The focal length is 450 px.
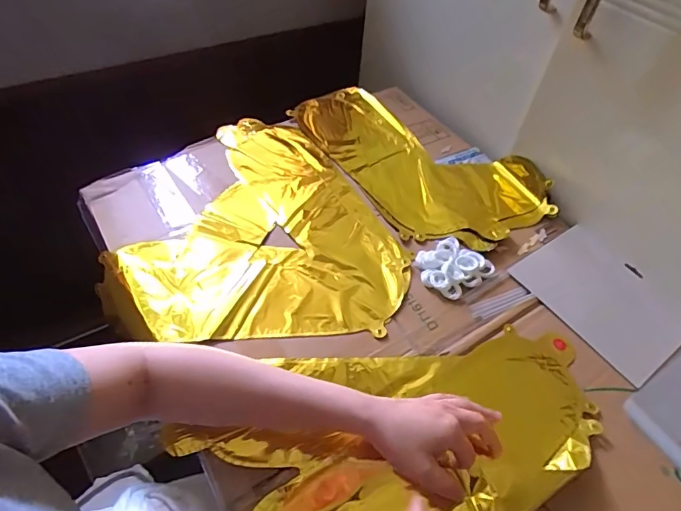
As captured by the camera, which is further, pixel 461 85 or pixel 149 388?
pixel 461 85

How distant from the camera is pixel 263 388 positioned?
393 millimetres

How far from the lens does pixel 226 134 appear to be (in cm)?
72.2

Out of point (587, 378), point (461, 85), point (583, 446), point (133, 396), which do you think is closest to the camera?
point (133, 396)

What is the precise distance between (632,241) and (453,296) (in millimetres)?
275

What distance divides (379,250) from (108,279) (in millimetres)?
342

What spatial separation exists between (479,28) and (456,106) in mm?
205

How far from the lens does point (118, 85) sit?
100.0cm

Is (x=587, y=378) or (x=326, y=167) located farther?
(x=326, y=167)

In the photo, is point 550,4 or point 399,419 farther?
point 550,4

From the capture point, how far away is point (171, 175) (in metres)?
0.682

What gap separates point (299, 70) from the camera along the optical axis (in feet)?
3.890

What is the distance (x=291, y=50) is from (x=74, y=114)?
0.529 meters

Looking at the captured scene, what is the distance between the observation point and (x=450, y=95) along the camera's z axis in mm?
1173

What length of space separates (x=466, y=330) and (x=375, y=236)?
172mm

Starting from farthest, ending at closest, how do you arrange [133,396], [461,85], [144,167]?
[461,85] → [144,167] → [133,396]

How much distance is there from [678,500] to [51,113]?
1.244m

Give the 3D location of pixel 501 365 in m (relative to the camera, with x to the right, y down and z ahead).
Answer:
(0.180, 0.123, 0.504)

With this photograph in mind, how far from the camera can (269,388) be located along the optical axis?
39.4 cm

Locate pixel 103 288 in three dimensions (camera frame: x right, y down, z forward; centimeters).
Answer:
(-29.8, 4.2, 56.7)

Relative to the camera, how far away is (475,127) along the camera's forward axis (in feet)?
4.023

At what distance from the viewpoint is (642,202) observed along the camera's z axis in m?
0.610

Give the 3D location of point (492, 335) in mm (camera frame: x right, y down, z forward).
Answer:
(178, 93, 528)
